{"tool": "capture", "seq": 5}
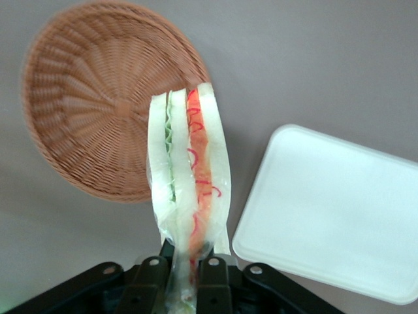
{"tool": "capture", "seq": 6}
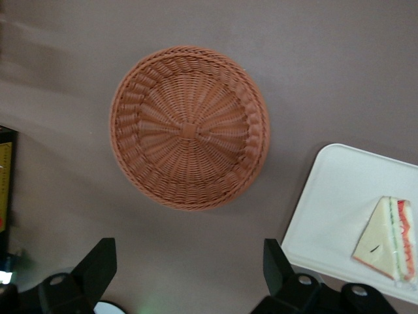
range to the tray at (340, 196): 488 mm
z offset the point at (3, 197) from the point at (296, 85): 123 mm
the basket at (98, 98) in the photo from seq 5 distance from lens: 410 mm
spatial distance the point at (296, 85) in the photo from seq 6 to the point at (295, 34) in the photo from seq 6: 84 mm
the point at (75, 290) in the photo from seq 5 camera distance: 96 mm
